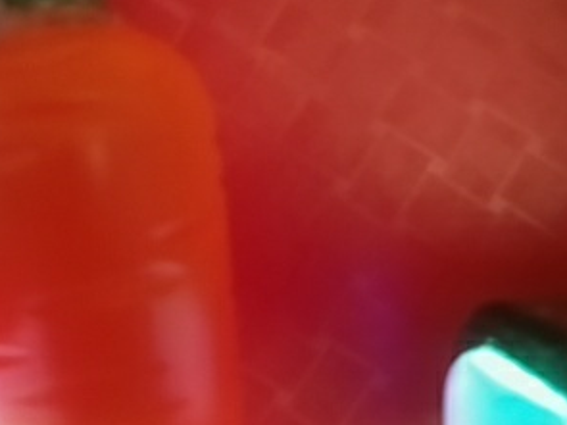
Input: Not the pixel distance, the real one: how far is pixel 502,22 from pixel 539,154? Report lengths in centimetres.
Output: 1.9 cm.
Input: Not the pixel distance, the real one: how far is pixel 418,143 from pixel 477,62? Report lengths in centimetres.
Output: 1.4 cm.
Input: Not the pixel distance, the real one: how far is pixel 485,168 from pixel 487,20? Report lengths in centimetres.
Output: 2.0 cm.
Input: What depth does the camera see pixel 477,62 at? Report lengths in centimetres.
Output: 8.9 cm.
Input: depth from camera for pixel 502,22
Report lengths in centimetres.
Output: 8.9 cm.
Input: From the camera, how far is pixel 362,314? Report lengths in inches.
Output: 3.6 in.
